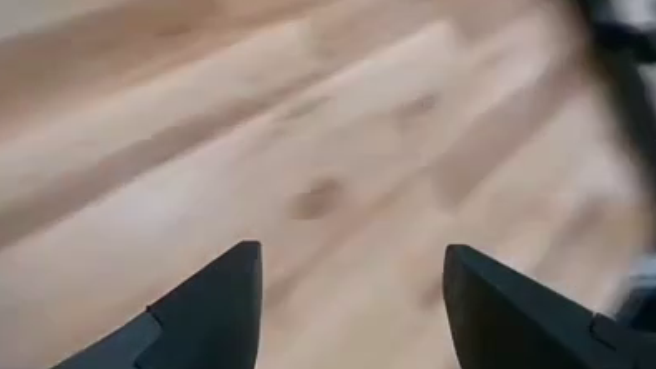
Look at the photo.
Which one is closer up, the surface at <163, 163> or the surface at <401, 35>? The surface at <163, 163>
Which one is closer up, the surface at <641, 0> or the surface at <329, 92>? The surface at <329, 92>
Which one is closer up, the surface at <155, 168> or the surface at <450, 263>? The surface at <450, 263>
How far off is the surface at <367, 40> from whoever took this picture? 15.6 inches
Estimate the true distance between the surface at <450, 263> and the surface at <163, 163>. 8.6 inches
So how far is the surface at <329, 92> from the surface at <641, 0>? 18.4 inches
